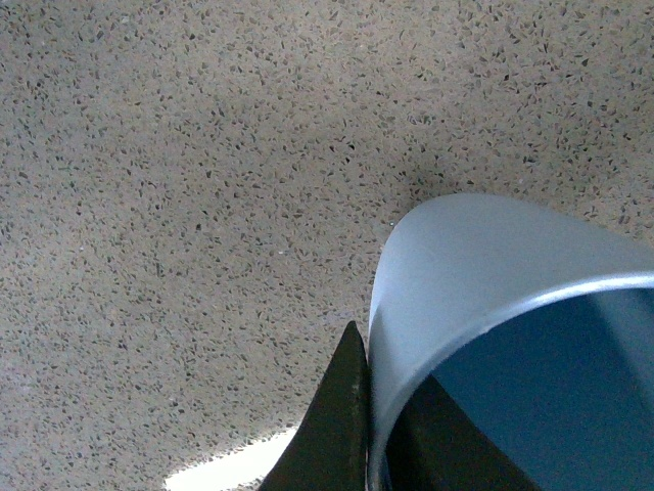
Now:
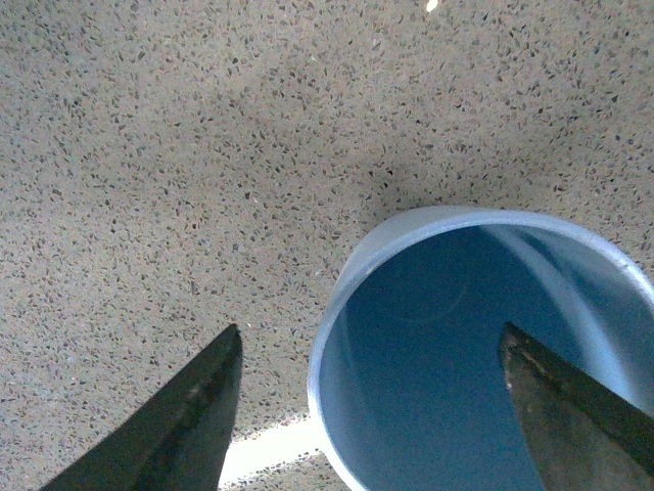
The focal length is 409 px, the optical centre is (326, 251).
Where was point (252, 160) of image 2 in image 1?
[213, 138]
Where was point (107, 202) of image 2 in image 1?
[73, 184]
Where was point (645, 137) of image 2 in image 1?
[619, 102]
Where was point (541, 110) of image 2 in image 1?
[507, 77]
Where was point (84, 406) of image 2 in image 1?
[56, 391]
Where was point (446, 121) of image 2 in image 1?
[407, 91]
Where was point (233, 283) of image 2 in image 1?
[197, 265]
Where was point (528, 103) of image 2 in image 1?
[493, 70]
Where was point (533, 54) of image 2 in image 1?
[497, 18]
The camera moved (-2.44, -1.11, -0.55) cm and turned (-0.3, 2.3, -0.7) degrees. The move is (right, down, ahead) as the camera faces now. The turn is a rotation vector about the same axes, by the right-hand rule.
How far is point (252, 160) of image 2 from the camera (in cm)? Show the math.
In image 1: (213, 138)
Lens distortion: small
Without the rotation = (213, 138) rotated by (0.3, -2.3, 0.7) degrees = (196, 133)
Shift in x = 196 - 252 = -56 px
Pixels from centre = 196 - 326 = -130 px
Depth = (focal length * move right - pixels from centre * move ahead) / shift = (409 * (-2.44) - (-130) * (-0.55)) / (-56) = (-997.96 - 71.5) / (-56) = -1069.46 / (-56) = 19.1 cm
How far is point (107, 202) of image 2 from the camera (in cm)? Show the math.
In image 1: (73, 184)
Lens distortion: small
Without the rotation = (73, 184) rotated by (0.3, -2.3, 0.7) degrees = (50, 177)
Shift in x = 50 - 107 = -57 px
Pixels from centre = 50 - 326 = -276 px
Depth = (focal length * move right - pixels from centre * move ahead) / shift = (409 * (-2.44) - (-276) * (-0.55)) / (-57) = (-997.96 - 151.8) / (-57) = -1149.76 / (-57) = 20.2 cm
